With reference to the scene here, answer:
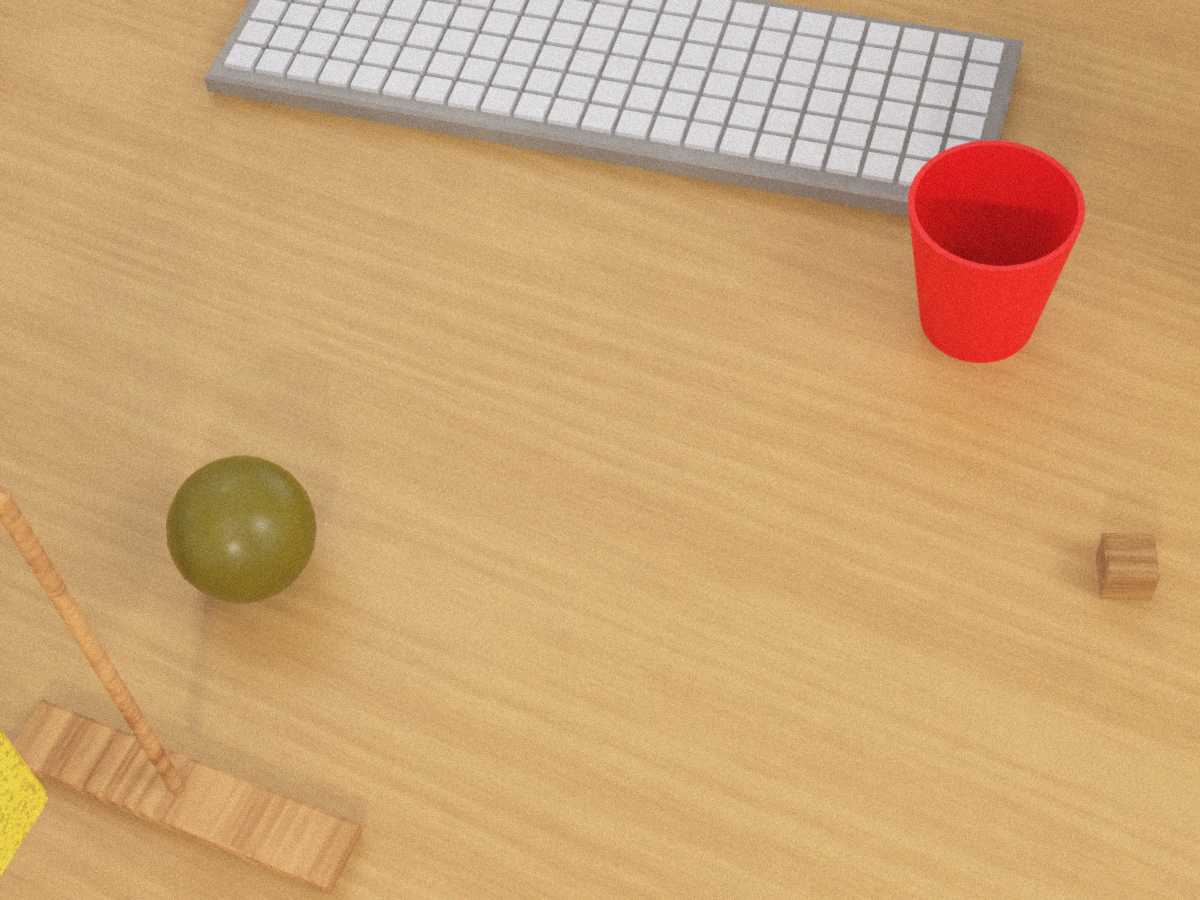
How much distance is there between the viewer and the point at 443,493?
0.876 meters

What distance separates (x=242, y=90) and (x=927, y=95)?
1.236 ft

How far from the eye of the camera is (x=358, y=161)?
100.3cm

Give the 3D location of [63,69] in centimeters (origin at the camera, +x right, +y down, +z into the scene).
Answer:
(-30.8, -21.8, 105.9)

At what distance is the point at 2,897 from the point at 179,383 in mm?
270

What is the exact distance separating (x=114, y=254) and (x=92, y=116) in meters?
0.107

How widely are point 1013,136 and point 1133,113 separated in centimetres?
6.6

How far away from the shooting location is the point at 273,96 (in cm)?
102.5

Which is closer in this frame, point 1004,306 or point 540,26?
point 1004,306

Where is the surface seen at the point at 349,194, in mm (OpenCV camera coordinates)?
(-134, -137, 989)

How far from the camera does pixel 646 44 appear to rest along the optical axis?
1019 millimetres

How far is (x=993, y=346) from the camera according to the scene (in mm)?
885

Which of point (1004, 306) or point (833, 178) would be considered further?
point (833, 178)

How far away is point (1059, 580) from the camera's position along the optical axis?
32.61 inches

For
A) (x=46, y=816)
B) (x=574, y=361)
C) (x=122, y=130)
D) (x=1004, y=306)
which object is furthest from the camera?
(x=122, y=130)

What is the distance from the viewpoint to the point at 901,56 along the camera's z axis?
3.272 feet

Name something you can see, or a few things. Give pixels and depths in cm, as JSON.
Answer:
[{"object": "keyboard", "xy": [643, 83], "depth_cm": 99.9}, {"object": "block", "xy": [1127, 566], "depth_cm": 80.5}]

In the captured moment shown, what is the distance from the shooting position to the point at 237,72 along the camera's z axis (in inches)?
40.46
